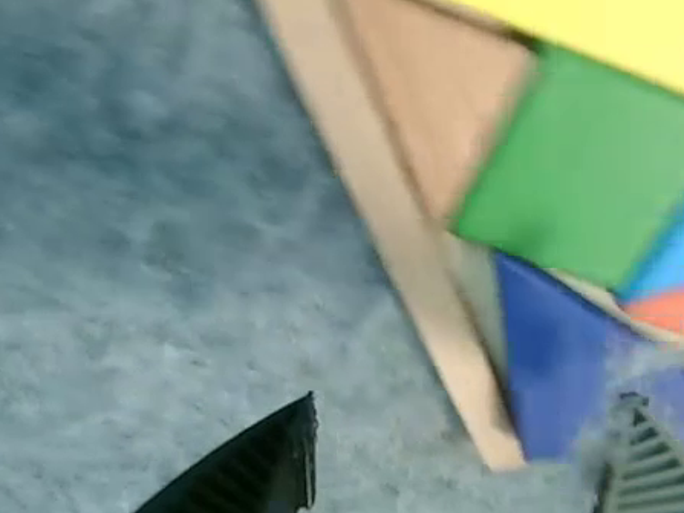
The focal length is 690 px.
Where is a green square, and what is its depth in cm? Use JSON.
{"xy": [603, 155], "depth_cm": 11.4}
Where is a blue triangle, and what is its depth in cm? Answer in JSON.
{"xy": [562, 340], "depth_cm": 13.1}
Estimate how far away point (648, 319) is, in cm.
13.0
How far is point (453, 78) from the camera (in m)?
0.111
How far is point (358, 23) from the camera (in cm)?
10.8
